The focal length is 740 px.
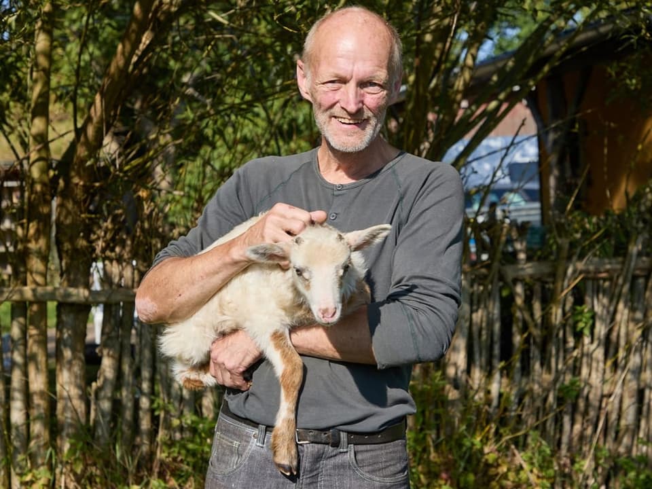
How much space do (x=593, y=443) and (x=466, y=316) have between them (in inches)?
61.3

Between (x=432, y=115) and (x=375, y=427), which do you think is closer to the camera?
(x=375, y=427)

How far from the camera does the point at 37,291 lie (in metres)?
5.08

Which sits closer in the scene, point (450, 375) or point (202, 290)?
point (202, 290)

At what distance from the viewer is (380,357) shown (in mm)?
2316

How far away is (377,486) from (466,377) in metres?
3.72

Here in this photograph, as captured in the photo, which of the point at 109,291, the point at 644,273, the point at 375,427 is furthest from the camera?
the point at 644,273

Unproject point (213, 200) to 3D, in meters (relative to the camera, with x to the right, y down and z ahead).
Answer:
(-0.45, -0.17, 2.95)

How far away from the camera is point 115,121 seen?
16.9 feet

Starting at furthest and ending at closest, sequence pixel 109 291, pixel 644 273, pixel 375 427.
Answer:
pixel 644 273 > pixel 109 291 > pixel 375 427

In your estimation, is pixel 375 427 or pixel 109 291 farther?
pixel 109 291

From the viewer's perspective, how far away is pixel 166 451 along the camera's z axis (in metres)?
5.63

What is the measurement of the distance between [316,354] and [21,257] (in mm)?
3431

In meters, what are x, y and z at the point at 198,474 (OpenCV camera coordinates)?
(-0.94, 1.70, 5.45)

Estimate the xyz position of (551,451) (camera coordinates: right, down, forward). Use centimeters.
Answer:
(186, 172, 611)

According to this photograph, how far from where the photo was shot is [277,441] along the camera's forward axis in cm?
251

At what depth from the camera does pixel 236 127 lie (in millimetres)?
5977

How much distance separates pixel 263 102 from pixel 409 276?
12.1 ft

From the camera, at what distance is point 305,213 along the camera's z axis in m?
2.32

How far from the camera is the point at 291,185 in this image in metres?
2.79

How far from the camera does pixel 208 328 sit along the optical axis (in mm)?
3070

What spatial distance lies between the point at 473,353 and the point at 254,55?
2994mm

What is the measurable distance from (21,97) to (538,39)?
13.7 ft
